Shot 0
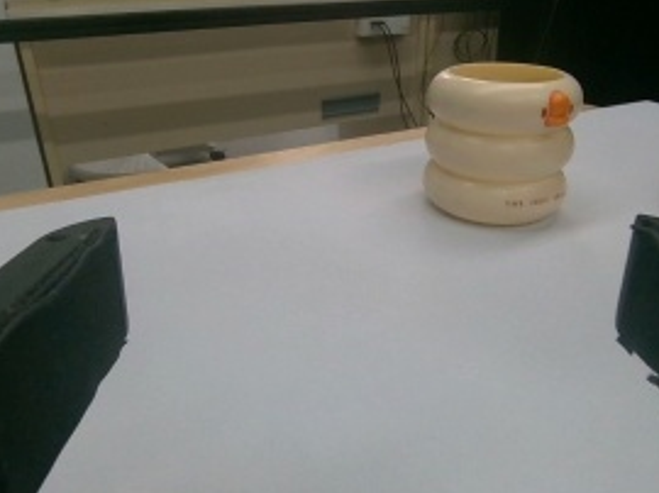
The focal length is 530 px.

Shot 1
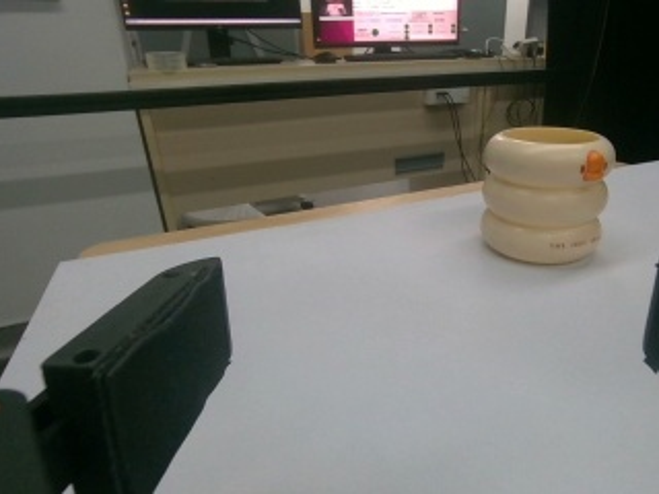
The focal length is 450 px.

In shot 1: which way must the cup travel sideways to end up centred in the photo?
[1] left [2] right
[1] left
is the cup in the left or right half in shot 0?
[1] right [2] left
[1] right
